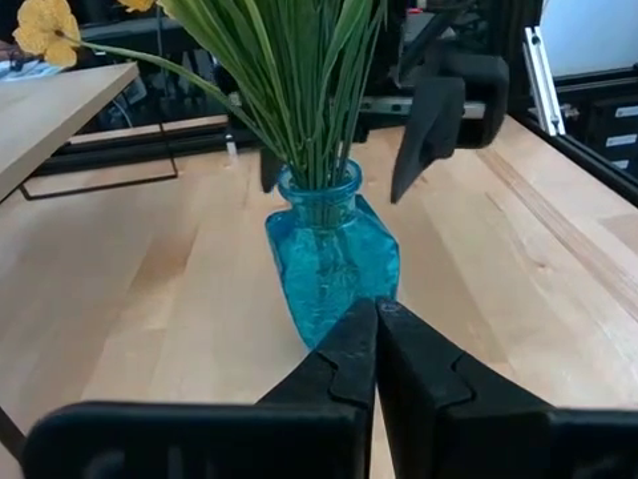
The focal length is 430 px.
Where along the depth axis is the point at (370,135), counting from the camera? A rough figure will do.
24 in.
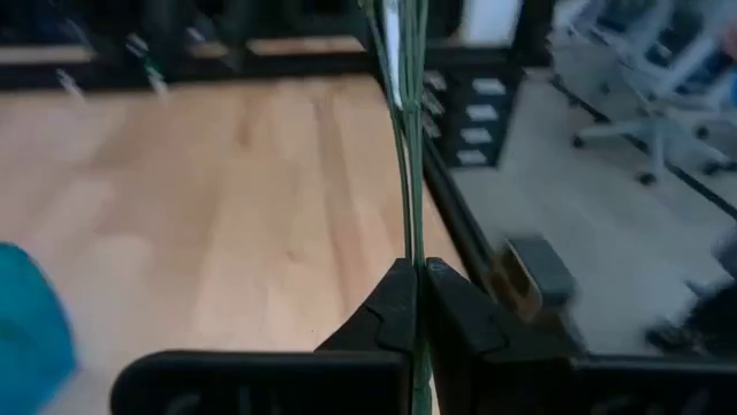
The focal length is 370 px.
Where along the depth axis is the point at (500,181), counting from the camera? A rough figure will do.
68 in.
